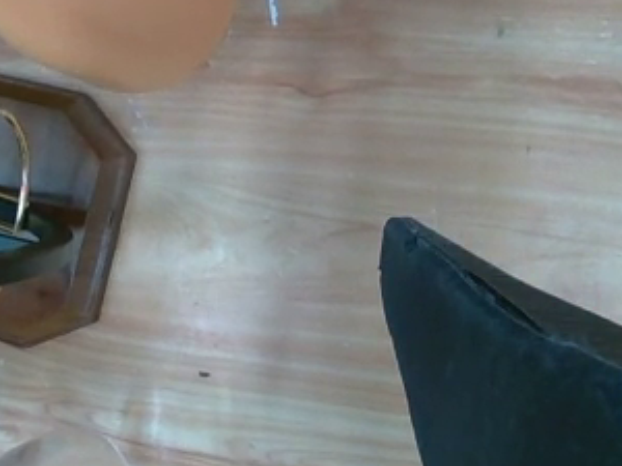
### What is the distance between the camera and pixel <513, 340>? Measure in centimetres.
10.1

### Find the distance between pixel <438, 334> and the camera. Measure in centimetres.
12.6

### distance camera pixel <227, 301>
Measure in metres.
0.403

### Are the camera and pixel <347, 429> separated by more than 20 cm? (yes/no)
yes

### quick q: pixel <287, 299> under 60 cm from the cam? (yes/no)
yes

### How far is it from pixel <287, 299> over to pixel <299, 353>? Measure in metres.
0.026

